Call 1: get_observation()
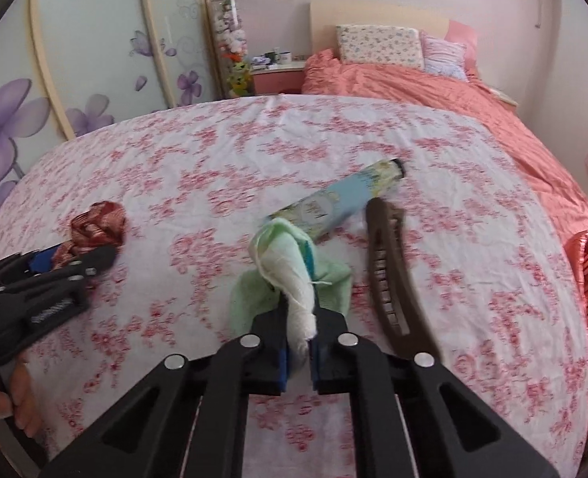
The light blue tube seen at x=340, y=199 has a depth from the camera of 16.0 cm.
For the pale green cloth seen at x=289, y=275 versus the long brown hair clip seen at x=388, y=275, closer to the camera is the pale green cloth.
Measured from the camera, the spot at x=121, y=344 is 11.7 cm away.
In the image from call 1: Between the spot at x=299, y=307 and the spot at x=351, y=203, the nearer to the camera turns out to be the spot at x=299, y=307.
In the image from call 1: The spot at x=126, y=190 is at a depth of 21.7 cm.
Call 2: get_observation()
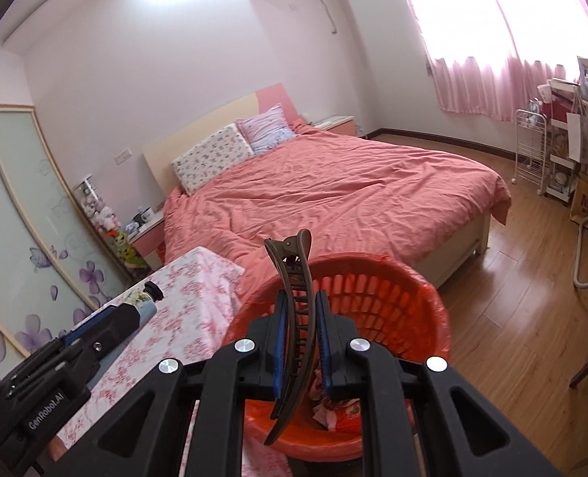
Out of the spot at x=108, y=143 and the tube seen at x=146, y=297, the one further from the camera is the spot at x=108, y=143.
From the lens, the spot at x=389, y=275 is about 31.6 cm away.
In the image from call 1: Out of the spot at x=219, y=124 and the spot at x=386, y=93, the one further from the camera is the spot at x=386, y=93.
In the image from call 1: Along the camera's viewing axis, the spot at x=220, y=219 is 17.7 cm out.
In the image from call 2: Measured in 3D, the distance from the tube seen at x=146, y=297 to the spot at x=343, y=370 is 12.6 cm.
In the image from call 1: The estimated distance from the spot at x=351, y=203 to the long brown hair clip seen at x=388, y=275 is 5.6 cm.
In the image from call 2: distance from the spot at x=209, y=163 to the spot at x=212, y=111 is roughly 52.8 cm
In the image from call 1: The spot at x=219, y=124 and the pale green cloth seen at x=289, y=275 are 26.6 cm apart.
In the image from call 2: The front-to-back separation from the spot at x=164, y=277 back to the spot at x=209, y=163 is 146.0 cm.
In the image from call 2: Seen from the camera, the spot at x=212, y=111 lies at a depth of 198.6 cm.
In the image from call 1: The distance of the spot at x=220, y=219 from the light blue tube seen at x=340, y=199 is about 8.8 cm.
